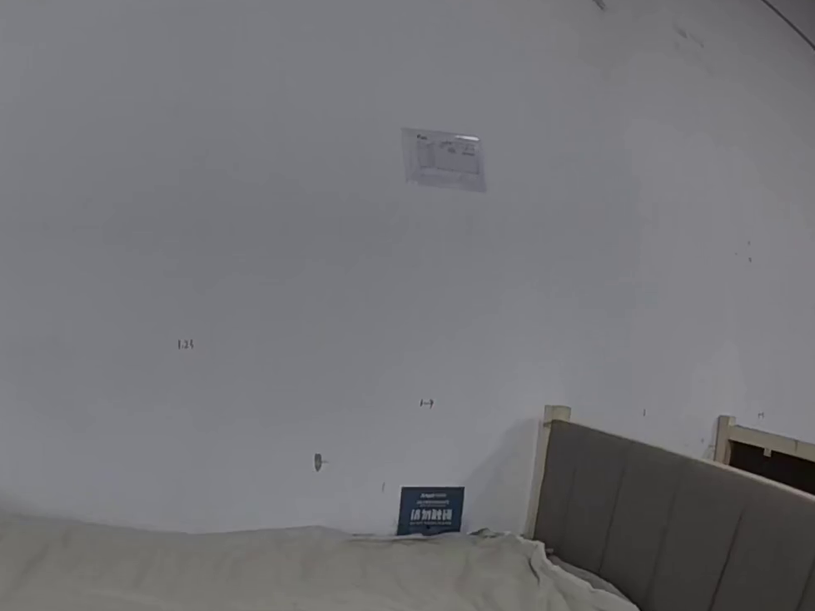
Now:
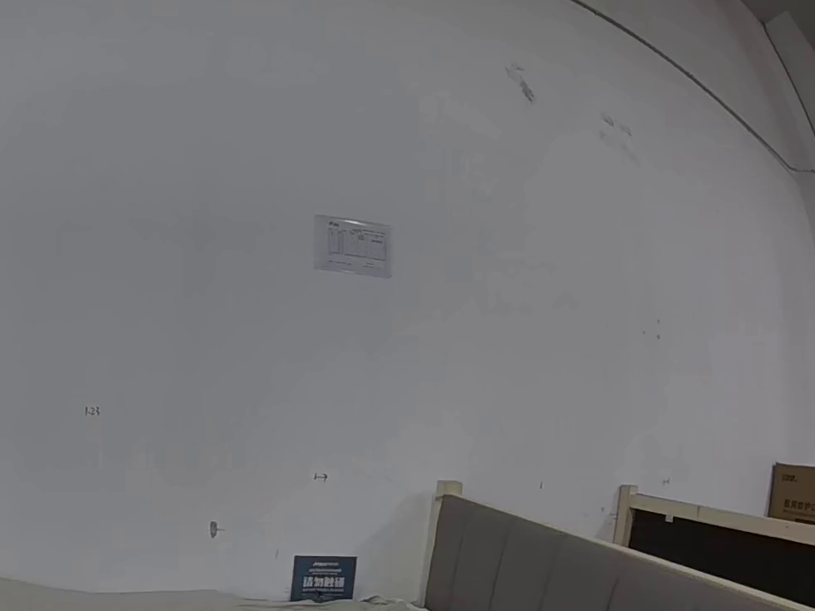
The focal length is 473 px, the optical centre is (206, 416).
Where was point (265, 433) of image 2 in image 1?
[368, 359]
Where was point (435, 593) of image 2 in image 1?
[546, 525]
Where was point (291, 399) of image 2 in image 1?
[393, 323]
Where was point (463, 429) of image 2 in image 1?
[567, 351]
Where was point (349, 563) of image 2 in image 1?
[456, 495]
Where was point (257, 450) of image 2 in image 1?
[360, 377]
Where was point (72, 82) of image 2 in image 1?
[127, 16]
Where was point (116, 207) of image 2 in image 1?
[191, 134]
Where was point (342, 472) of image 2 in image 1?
[448, 398]
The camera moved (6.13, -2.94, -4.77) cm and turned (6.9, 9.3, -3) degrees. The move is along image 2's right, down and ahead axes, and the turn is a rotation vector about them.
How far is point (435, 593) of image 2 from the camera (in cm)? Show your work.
In image 1: (546, 525)
Lens distortion: too large to triangulate
Depth ≈ 104.4 cm
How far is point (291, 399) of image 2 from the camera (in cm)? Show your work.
In image 1: (393, 323)
Lens distortion: too large to triangulate
Depth ≈ 121.8 cm
